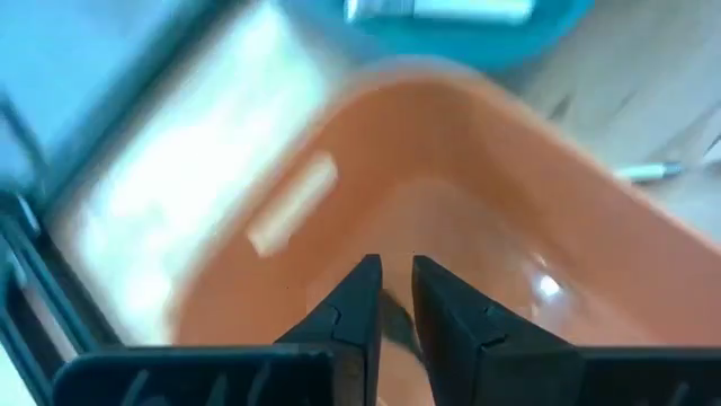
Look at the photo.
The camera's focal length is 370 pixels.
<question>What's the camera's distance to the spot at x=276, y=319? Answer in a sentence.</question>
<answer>It's 226 mm away.</answer>
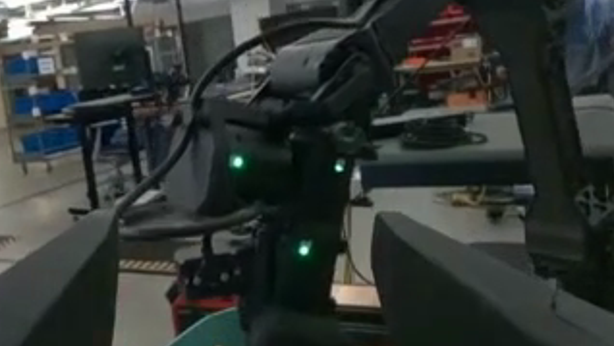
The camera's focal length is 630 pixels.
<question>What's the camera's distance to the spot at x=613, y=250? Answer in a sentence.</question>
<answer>It's 673 mm away.</answer>
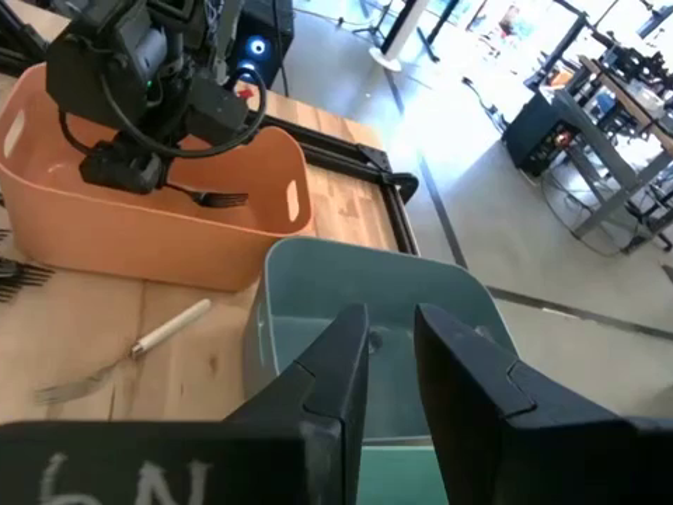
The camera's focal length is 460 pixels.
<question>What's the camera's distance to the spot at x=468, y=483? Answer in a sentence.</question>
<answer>It's 74 mm away.</answer>
